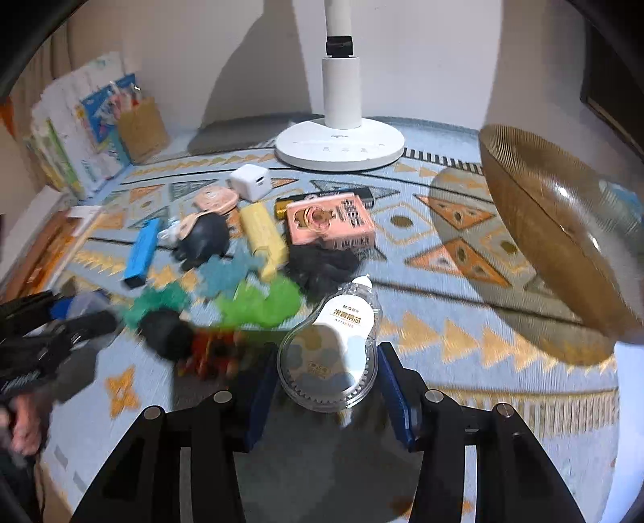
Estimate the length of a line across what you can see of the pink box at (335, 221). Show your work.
Physical size ≈ 5.7 cm
Endpoints: (288, 226), (371, 219)
Size in the image = √((371 - 288)² + (226 - 219)²) = 83 px
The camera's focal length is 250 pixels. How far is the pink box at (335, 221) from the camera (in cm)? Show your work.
Depth = focal length × physical size / size in the image = 250 × 5.7 / 83 = 17.2 cm
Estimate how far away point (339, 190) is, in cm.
19.8
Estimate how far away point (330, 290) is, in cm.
12.4
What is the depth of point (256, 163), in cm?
26.4
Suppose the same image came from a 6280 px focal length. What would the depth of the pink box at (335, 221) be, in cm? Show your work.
Depth = focal length × physical size / size in the image = 6280 × 5.7 / 83 = 431.3 cm
